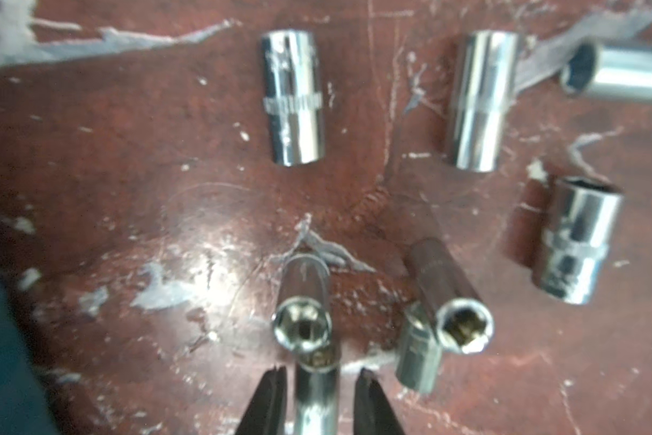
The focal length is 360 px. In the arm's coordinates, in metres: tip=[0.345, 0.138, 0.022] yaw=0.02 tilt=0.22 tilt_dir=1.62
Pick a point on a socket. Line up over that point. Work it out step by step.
Socket: pixel (313, 411)
Where the gripper would land: (318, 388)
Error right in the picture ≈ -0.002 m
Error up in the picture ≈ -0.007 m
Picture right, in the arm's axes = (cos(yaw), sin(yaw)) = (cos(0.02), sin(0.02)) = (1.000, 0.020)
Picture up, in the arm's axes = (-sin(yaw), cos(yaw)) = (-0.020, 1.000)
Move = error right * picture right + error up * picture up = -0.002 * (1.000, 0.020) + (-0.007) * (-0.020, 1.000) = (-0.002, -0.007) m
New position = tip + move = (0.345, 0.138) + (-0.002, -0.007) = (0.343, 0.131) m
Distance to move = sqrt((-0.002)^2 + (-0.007)^2) = 0.007 m
Lined up before moving (within 0.02 m)? 0.007 < 0.02, so yes
